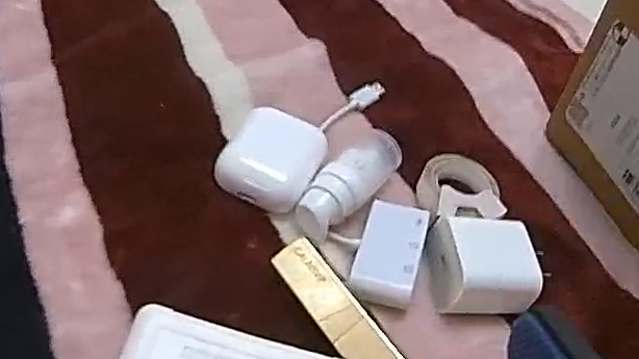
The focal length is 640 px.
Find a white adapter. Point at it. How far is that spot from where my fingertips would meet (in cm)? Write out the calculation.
Where the fingertips would meet: at (241, 290), depth ≈ 13.1 cm
White adapter: at (390, 239), depth ≈ 27.2 cm
Ahead = object depth - fingertip depth = 27.2 - 13.1 = 14.1 cm
Right of the fingertips ≈ 6.5 cm
Down from the fingertips ≈ 1.6 cm
Straight-line distance = sqrt(ahead^2 + right^2 + down^2) = sqrt(14.1^2 + 6.5^2 + 1.6^2) = 15.6 cm
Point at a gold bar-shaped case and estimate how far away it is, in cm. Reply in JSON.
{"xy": [354, 321], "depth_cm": 24.2}
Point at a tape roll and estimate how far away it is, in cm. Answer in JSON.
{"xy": [463, 182], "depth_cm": 31.3}
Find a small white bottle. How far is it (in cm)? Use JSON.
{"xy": [343, 190], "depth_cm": 28.3}
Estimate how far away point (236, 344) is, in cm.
21.7
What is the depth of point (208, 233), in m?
0.272
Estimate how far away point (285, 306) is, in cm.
25.0
